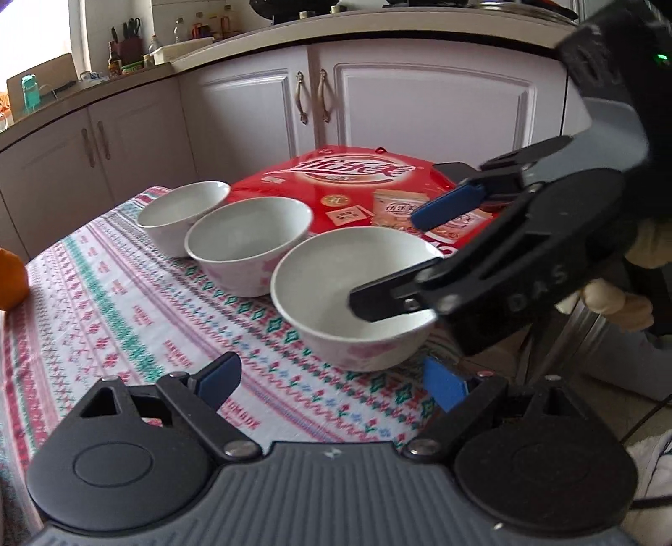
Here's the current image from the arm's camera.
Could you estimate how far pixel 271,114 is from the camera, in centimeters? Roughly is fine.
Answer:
It's roughly 79 cm from the lens.
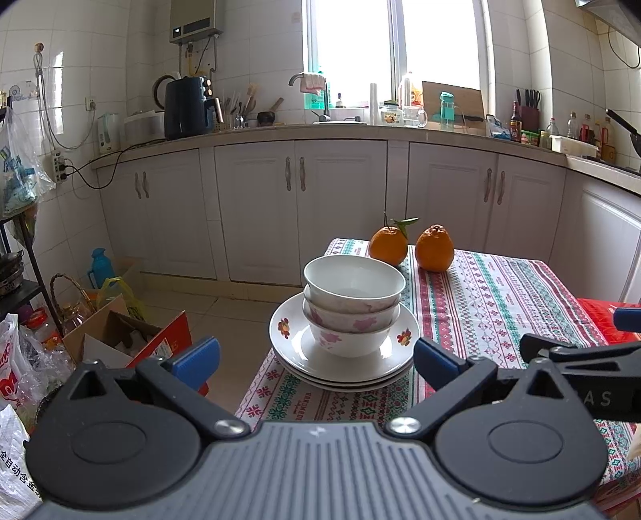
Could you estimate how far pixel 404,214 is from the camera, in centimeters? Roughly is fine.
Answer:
It's roughly 119 cm from the lens.
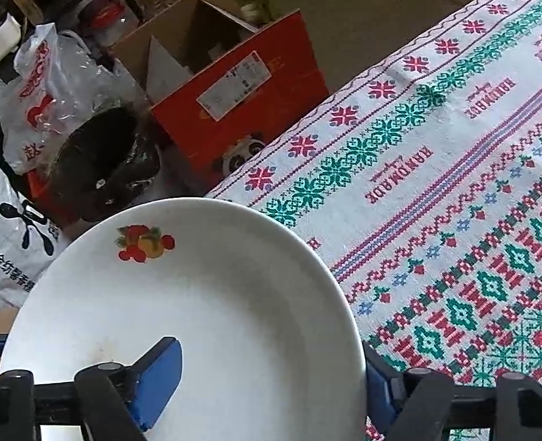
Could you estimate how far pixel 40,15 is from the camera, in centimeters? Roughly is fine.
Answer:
It's roughly 105 cm from the lens.
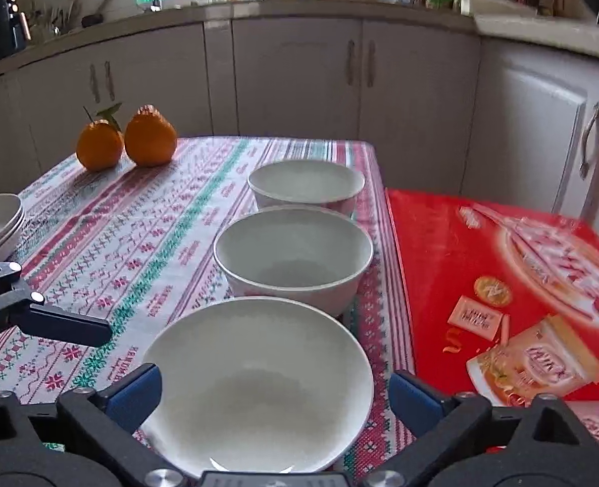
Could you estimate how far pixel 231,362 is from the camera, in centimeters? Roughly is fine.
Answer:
It's roughly 20 cm from the lens.
